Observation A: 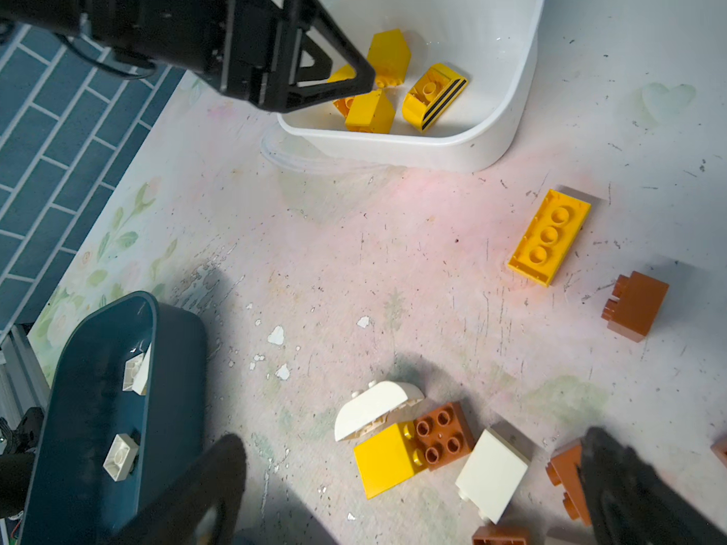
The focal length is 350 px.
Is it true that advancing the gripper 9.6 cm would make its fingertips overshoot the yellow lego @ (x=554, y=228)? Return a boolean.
false

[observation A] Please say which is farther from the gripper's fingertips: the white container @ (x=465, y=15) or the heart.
the white container

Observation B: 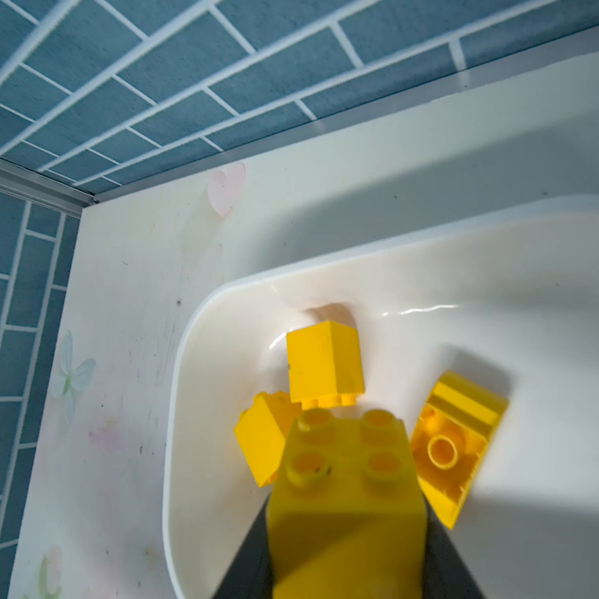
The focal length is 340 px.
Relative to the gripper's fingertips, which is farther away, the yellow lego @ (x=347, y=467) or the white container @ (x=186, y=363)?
the white container

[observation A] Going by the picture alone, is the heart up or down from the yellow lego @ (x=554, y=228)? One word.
up

